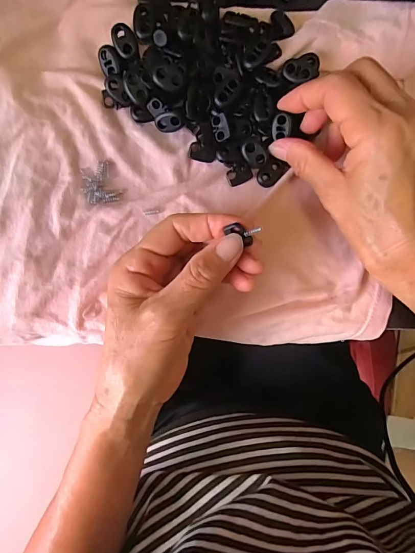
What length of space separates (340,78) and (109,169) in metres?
0.155

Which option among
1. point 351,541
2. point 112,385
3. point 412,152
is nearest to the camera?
point 412,152

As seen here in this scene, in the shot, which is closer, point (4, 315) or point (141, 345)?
point (141, 345)

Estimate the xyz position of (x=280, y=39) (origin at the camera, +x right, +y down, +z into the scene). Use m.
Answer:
(0.050, -0.162, 0.244)

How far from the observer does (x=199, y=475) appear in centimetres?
29.8

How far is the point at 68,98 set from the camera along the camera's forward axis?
246mm

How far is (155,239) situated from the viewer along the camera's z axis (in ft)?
0.688

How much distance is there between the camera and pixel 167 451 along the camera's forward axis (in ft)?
1.056

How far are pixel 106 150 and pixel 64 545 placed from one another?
269mm

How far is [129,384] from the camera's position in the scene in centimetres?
19.9

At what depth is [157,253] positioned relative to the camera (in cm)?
21.0

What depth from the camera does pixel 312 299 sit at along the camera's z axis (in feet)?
0.821

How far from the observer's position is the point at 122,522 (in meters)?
0.261

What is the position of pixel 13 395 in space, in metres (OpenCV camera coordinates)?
(-0.596, 0.365, 1.095)

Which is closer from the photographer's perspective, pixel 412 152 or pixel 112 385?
pixel 412 152

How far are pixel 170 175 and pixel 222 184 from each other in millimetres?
37

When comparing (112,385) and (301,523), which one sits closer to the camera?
(112,385)

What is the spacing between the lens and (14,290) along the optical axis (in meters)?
0.241

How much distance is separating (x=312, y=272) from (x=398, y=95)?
116 mm

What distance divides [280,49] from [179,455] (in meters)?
0.330

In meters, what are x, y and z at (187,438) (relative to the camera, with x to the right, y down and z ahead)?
(-0.018, 0.149, 0.327)

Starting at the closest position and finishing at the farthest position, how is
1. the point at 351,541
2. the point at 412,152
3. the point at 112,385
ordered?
the point at 412,152 < the point at 112,385 < the point at 351,541

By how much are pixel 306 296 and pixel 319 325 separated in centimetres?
2.3
